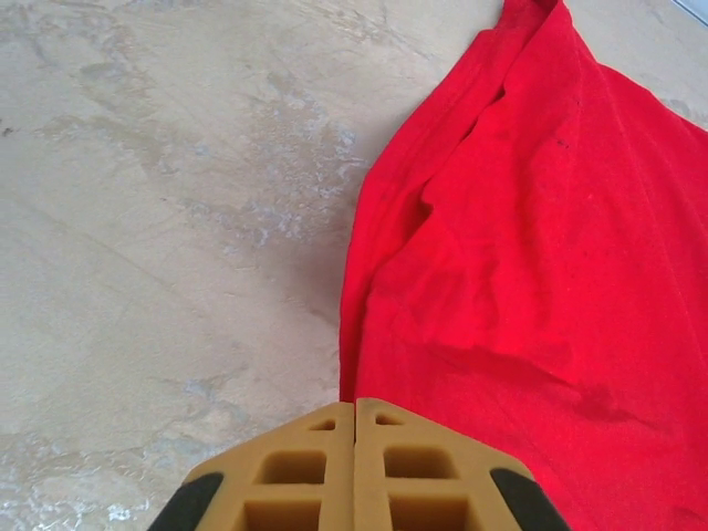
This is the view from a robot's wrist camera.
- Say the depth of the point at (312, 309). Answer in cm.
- 25.9 centimeters
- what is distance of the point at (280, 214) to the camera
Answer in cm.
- 26.7 centimeters
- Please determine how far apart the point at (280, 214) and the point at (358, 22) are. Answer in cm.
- 16.6 centimeters
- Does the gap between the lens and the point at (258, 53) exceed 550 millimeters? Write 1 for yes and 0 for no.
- 0
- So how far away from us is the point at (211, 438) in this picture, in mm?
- 227 millimeters
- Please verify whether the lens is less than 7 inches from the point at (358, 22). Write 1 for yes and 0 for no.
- 0
